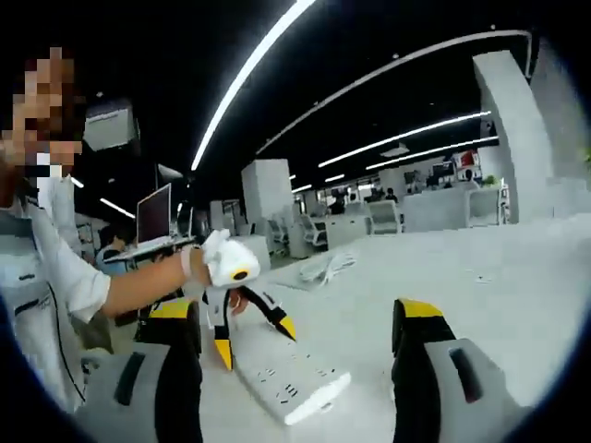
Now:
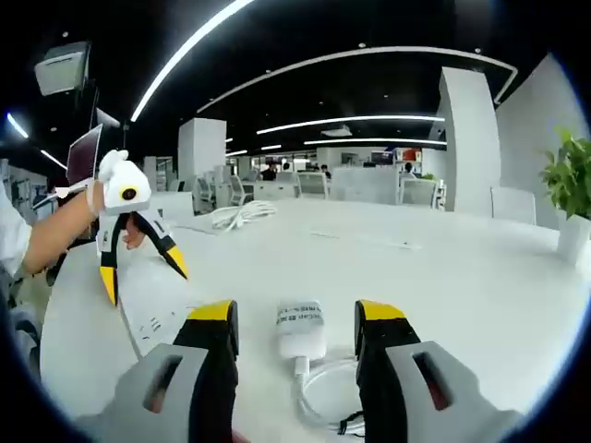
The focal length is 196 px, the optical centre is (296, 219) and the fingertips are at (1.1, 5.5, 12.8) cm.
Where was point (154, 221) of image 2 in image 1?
[263, 293]
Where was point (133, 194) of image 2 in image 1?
[244, 275]
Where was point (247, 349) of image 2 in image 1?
[360, 398]
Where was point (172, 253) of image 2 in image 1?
[283, 322]
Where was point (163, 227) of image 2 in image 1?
[273, 298]
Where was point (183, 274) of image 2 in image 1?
[292, 338]
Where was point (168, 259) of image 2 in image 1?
[279, 328]
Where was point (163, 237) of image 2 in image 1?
[274, 309]
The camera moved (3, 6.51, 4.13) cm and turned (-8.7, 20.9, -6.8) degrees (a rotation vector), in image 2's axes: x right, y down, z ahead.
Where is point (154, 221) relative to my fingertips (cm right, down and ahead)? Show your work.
Same point in image 1: (263, 293)
Lens distortion: too large to triangulate
Estimated depth ≈ 23.9 cm
Right of the camera ≈ -21.4 cm
Down from the camera ≈ 0.4 cm
Offset = (right, down, depth) − fingertips = (-21.4, 0.4, 23.9) − (1.1, 5.5, 12.8) = (-22.5, -5.1, 11.1) cm
Between the fingers? no
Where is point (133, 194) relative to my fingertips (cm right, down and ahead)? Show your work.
Same point in image 1: (244, 275)
Lens distortion: too large to triangulate
Estimated depth ≈ 19.5 cm
Right of the camera ≈ -22.1 cm
Down from the camera ≈ -3.4 cm
Offset = (right, down, depth) − fingertips = (-22.1, -3.4, 19.5) − (1.1, 5.5, 12.8) = (-23.2, -8.9, 6.7) cm
Between the fingers? no
